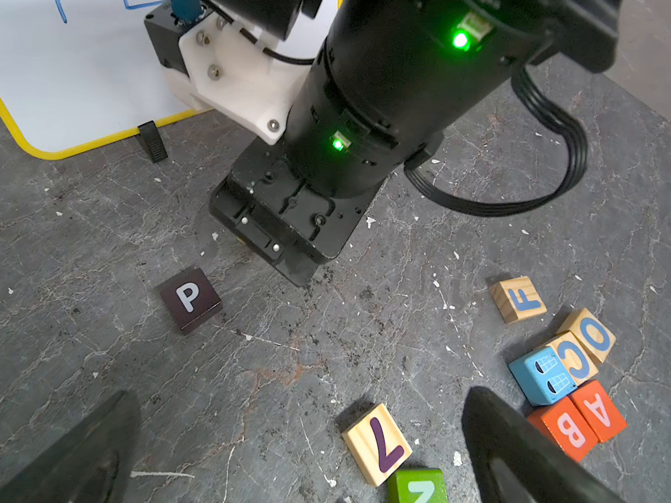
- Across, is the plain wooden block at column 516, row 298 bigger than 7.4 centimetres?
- No
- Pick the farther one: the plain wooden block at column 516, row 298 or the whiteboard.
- The plain wooden block
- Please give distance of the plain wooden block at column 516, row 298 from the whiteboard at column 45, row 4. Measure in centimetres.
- About 38.4 centimetres
